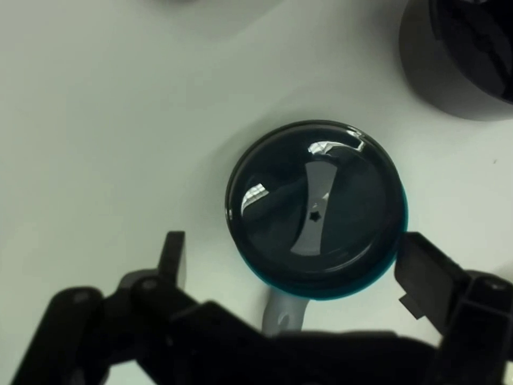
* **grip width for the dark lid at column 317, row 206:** 112 millimeters
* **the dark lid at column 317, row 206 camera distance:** 259 millimeters
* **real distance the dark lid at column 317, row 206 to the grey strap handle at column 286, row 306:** 74 millimeters
